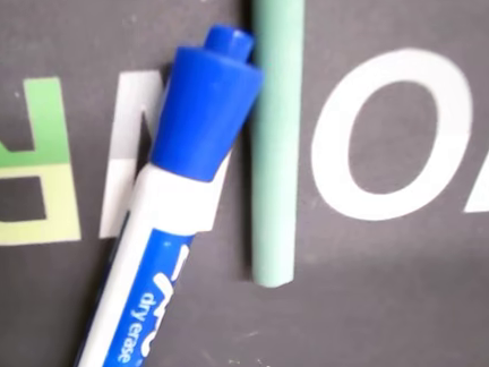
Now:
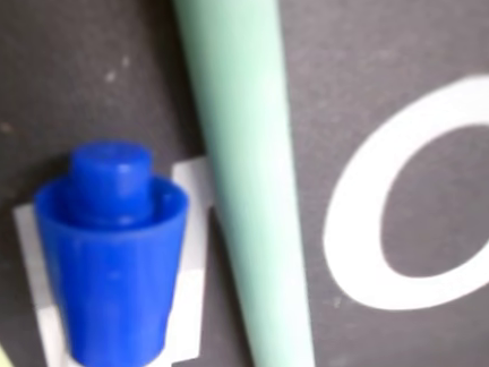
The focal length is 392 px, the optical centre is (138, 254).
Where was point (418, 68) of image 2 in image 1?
[377, 36]
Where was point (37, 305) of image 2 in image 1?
[111, 156]
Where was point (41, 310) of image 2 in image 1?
[112, 161]
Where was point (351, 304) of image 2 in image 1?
[324, 206]
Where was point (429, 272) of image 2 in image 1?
[379, 190]
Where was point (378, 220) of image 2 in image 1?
[347, 139]
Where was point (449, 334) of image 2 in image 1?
[391, 253]
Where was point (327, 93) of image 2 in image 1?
[324, 39]
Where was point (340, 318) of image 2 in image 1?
[314, 218]
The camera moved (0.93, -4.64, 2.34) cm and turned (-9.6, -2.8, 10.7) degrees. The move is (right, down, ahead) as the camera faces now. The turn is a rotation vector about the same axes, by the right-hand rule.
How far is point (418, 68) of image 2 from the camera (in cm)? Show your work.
Match in image 1: (377, 36)
Lens distortion: small
With the camera's turn undone = (377, 36) rotated by (9.6, 2.8, -10.7) degrees = (379, -121)
Shift in y = -121 - 68 = -189 px
Pixels from centre = -121 - 254 = -375 px
Depth = (focal length · move down - pixels from centre · move ahead) / shift = (392 · (-4.64) - (-375) · 2.34) / (-189) = (-1818.88 - (-877.5)) / (-189) = -941.38 / (-189) = 5.0 cm
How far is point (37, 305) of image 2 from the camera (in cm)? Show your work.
Match in image 1: (111, 156)
Lens distortion: small
With the camera's turn undone = (111, 156) rotated by (9.6, 2.8, -10.7) degrees = (104, 89)
Shift in y = 89 - 305 = -216 px
Pixels from centre = 89 - 254 = -165 px
Depth = (focal length · move down - pixels from centre · move ahead) / shift = (392 · (-4.64) - (-165) · 2.34) / (-216) = (-1818.88 - (-386.1)) / (-216) = -1432.78 / (-216) = 6.6 cm
